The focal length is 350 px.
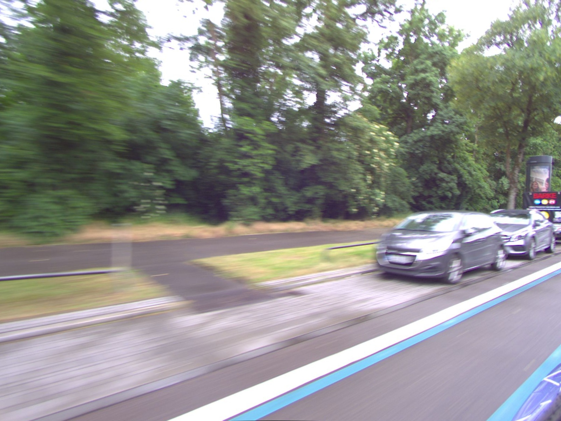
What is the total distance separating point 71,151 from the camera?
971 cm

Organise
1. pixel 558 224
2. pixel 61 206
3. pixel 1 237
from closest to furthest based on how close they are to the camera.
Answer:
pixel 1 237, pixel 61 206, pixel 558 224

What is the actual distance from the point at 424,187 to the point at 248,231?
17393 millimetres

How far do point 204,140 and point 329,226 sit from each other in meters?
7.67

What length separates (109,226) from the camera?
1210 centimetres

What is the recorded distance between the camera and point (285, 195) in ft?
50.6

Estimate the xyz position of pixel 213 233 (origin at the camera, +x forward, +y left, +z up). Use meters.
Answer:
(12.42, 2.39, -0.80)

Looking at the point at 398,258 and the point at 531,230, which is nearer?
the point at 398,258

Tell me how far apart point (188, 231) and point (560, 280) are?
1014 centimetres

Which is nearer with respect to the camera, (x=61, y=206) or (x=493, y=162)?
(x=61, y=206)

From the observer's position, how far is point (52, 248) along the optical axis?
8.91 m

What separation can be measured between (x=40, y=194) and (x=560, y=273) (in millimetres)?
13202

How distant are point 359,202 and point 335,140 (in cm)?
365

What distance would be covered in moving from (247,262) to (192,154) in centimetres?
904

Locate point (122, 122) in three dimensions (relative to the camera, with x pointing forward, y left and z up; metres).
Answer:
(12.66, 5.81, 3.10)

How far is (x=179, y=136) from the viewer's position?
14.3 meters

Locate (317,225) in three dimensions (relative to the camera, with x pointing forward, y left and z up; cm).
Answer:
(1618, -171, -67)

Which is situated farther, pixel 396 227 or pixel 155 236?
pixel 155 236

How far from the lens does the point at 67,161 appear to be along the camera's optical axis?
32.1 feet

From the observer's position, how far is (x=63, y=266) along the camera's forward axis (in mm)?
7469

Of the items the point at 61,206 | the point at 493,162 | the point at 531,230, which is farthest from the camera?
the point at 493,162

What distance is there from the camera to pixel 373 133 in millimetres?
17884

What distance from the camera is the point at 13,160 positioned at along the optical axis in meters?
10.7
